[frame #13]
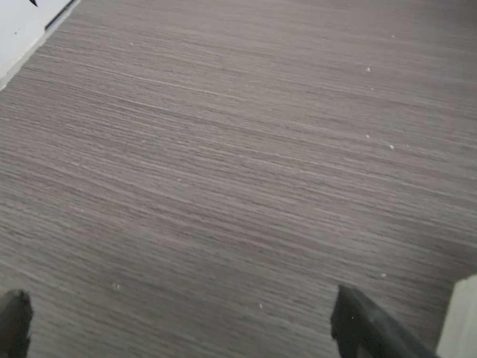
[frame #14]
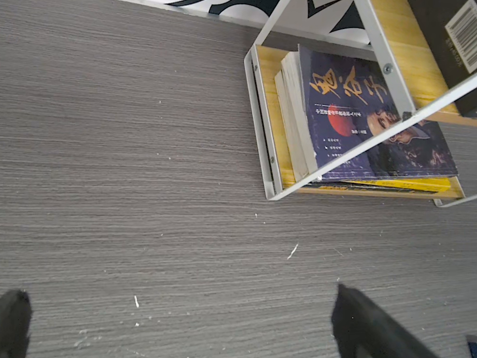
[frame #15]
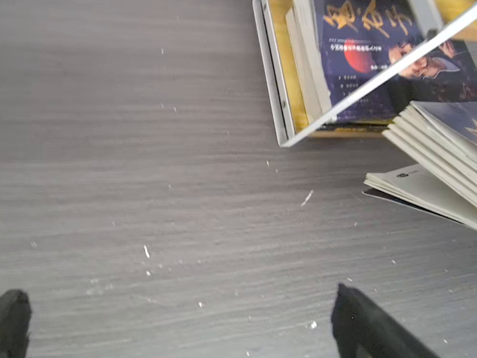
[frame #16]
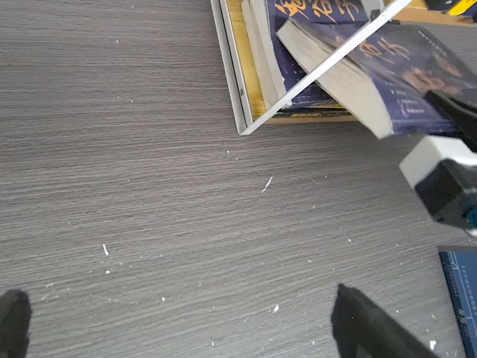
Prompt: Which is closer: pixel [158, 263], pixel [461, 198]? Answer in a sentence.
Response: That's pixel [461, 198].

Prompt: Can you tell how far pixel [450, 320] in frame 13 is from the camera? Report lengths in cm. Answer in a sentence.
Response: The depth is 18.2cm.

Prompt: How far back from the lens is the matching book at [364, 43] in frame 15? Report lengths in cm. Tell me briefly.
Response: Estimated at 35.2cm.

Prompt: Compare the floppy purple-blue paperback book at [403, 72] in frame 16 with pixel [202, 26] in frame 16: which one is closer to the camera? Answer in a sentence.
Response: The floppy purple-blue paperback book at [403, 72] in frame 16 is the nearer one.

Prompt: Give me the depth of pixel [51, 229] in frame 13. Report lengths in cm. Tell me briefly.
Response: About 16.9cm.

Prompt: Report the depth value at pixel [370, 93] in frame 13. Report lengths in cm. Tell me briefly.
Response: Somewhere near 26.1cm.

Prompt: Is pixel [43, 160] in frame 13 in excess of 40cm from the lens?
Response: No.

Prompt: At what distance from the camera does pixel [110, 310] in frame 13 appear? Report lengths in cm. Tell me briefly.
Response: Maybe 15.4cm.

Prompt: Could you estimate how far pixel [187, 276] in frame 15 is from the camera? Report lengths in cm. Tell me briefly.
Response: Somewhere near 31.3cm.

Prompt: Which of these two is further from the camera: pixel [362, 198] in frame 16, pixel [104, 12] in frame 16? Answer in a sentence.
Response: Pixel [362, 198] in frame 16, it's more distant.

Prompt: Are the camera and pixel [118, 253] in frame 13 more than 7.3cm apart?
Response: Yes.

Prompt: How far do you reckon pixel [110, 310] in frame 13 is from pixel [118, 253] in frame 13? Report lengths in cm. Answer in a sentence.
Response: They're about 2.6cm apart.

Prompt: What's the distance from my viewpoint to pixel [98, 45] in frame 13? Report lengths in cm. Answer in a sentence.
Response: I'd say 25.8cm.

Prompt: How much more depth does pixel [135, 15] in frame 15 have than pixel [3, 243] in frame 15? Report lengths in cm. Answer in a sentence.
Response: It's 10.8cm farther away.

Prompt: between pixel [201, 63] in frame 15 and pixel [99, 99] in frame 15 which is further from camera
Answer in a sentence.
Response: Pixel [201, 63] in frame 15 is farther.

